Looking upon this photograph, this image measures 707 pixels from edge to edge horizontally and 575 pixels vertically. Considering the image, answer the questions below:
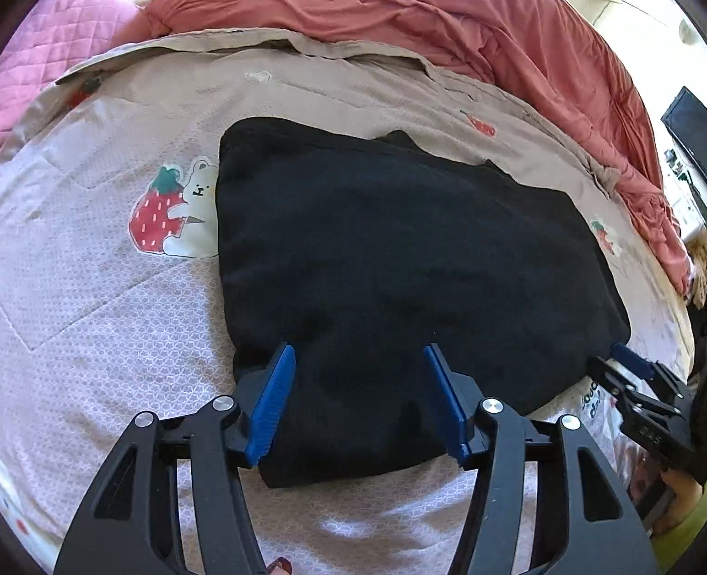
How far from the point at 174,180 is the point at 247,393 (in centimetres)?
16.7

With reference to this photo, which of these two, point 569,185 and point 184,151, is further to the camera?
point 569,185

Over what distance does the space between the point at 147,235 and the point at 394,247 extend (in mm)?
153

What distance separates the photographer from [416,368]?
0.406 feet

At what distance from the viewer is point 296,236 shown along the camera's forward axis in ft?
0.459

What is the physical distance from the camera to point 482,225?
0.604ft

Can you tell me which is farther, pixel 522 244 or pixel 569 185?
pixel 569 185

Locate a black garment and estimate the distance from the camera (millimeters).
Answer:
[403, 265], 147 millimeters

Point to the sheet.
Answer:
(105, 288)

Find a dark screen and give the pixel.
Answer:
(691,133)

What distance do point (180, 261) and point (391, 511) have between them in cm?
17.4

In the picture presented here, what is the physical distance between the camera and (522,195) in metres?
0.250

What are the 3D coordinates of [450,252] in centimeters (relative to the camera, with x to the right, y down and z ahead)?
(5.8, -2.1, 16.1)

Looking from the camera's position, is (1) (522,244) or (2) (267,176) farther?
(1) (522,244)

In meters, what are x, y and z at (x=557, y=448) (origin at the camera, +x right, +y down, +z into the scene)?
(0.056, 0.045, 0.053)

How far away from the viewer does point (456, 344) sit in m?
0.138

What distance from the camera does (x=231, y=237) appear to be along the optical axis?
0.135 meters

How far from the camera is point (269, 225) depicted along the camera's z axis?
5.60 inches

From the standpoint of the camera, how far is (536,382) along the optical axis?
0.146 meters

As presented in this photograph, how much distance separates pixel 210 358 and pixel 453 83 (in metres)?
0.545
